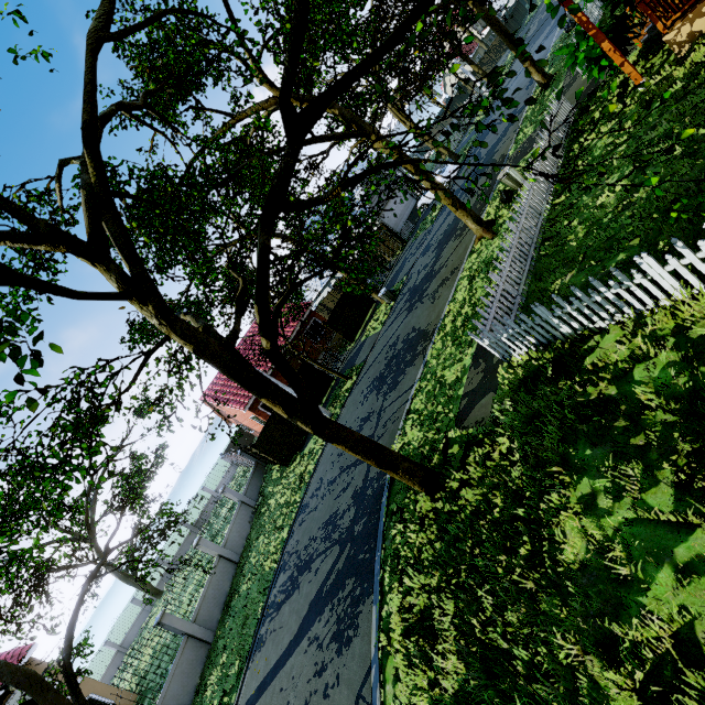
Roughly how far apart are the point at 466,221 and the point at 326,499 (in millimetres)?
12160

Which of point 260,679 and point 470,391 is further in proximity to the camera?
point 260,679

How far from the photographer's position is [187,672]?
45.5 feet

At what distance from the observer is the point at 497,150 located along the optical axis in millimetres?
21172

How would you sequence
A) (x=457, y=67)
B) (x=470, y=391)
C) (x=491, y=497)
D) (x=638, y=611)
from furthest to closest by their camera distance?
(x=470, y=391) → (x=491, y=497) → (x=457, y=67) → (x=638, y=611)

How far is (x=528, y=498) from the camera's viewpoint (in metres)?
5.66

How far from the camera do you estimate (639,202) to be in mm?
7262

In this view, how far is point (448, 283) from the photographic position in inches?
599

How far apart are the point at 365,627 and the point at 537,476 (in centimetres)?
507

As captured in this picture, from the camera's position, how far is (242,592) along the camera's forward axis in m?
15.2

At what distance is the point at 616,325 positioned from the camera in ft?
19.7

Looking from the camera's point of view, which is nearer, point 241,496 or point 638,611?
point 638,611

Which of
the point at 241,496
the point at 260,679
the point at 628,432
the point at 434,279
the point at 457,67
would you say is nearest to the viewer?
the point at 457,67

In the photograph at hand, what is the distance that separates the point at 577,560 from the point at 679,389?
8.37 feet

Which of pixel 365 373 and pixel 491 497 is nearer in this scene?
pixel 491 497

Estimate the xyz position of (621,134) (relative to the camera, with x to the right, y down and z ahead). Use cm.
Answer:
(718, -580, 939)

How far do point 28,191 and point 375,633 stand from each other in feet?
40.2

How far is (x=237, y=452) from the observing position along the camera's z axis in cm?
2636

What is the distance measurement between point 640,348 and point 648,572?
10.3 feet

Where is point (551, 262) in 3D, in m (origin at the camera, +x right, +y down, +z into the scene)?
(5.01, -2.26, 8.89)

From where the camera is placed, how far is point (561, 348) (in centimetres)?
676

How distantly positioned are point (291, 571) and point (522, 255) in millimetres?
12649

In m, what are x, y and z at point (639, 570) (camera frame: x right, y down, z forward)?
(3.08, 2.33, 3.78)
